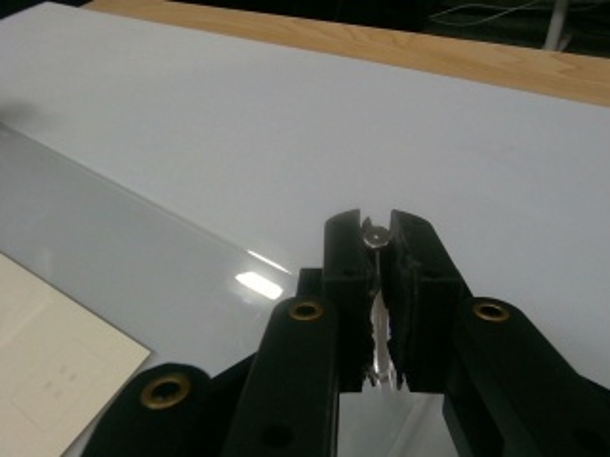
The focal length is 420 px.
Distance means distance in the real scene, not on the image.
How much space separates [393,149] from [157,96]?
180mm

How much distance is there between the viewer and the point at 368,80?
26.3 centimetres

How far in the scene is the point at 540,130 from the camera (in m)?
0.20

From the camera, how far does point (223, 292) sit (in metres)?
0.17

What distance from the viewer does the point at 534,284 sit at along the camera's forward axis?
146 mm

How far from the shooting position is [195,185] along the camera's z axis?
22.0cm

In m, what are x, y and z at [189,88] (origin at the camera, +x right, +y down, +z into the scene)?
(-0.081, -0.099, 0.297)

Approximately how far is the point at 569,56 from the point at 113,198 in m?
0.31

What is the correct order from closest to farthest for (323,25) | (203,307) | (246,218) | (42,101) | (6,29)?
1. (203,307)
2. (246,218)
3. (42,101)
4. (323,25)
5. (6,29)

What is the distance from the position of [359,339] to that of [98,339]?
0.13 meters

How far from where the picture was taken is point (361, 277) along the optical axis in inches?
2.81

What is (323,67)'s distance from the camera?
285 millimetres

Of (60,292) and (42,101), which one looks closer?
(60,292)

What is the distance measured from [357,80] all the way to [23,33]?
0.38 m

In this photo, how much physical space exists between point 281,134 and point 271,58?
3.99 inches

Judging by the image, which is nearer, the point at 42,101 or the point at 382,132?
the point at 382,132

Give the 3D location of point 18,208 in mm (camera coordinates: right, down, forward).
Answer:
(-155, -11, 234)

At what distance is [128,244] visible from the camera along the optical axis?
7.82 inches

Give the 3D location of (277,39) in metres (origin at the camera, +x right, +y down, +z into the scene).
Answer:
(-0.025, -0.172, 0.378)

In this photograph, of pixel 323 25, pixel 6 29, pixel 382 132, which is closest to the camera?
pixel 382 132

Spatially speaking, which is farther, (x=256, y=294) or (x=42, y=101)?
(x=42, y=101)

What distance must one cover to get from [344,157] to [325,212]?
4.0 cm

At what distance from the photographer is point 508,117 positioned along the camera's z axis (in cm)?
21.3
